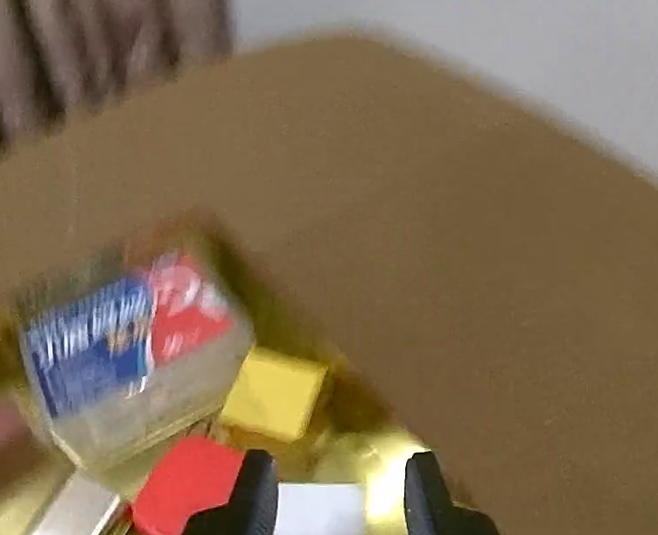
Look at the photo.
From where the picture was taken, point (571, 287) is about 266 millimetres away.
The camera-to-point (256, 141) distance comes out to 372 millimetres.
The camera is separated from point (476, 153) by 359 millimetres.
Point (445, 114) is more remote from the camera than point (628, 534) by 230 millimetres.
